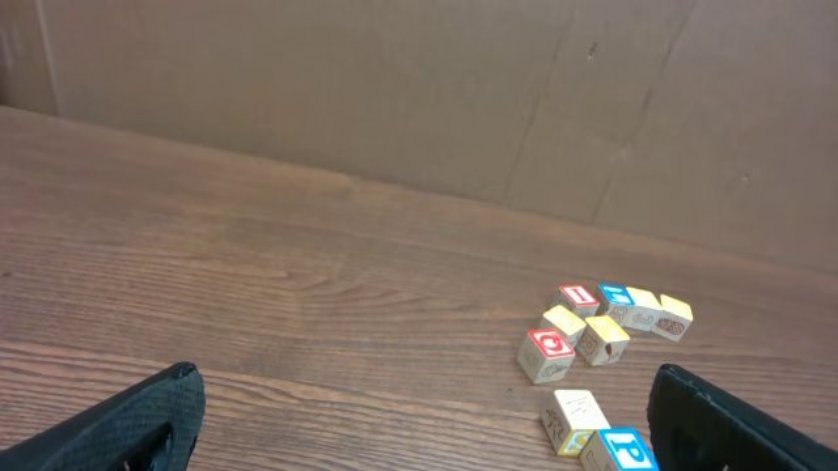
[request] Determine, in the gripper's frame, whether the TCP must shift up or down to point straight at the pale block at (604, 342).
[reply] It's down.
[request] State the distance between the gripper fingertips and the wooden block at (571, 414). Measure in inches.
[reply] That's about 8.9 inches.
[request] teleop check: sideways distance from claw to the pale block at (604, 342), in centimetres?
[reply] Something like 15.5 centimetres to the right.
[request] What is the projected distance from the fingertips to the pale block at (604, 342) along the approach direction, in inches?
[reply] Estimated 8.3 inches.
